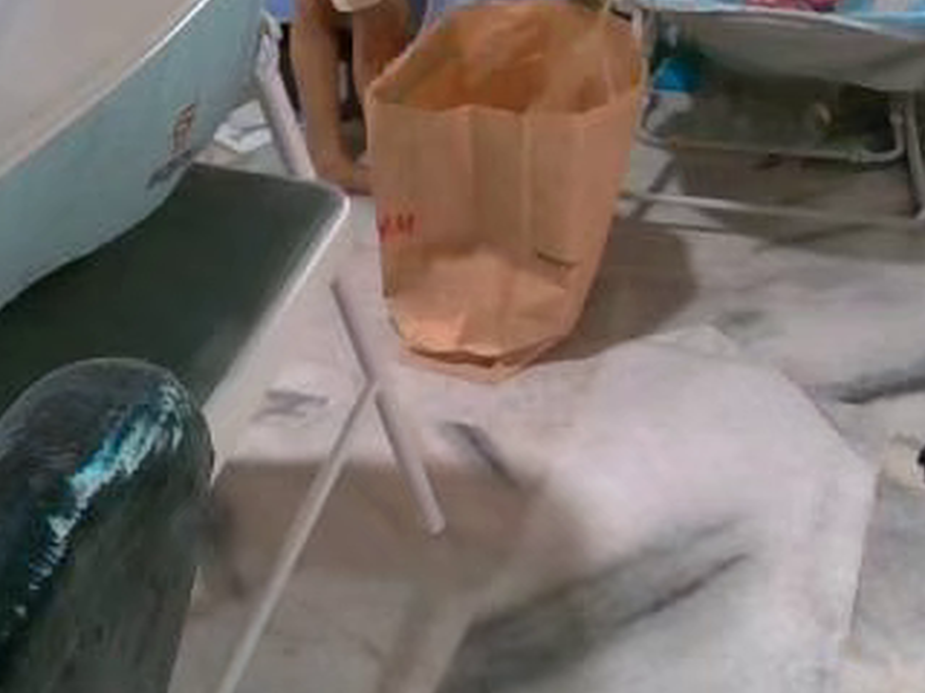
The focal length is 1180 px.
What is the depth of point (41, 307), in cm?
74.2
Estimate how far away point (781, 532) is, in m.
1.149
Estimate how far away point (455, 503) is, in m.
1.184
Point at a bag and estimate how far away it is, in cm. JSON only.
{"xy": [498, 163], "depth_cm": 119.2}
